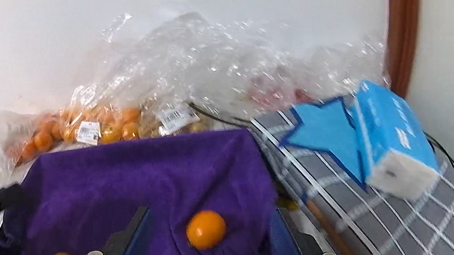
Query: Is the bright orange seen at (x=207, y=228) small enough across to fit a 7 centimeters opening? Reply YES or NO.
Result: YES
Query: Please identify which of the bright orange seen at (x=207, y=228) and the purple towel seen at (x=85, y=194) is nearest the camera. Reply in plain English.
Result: Depth-wise, of the bright orange seen at (x=207, y=228) and the purple towel seen at (x=85, y=194), the nearer is the bright orange.
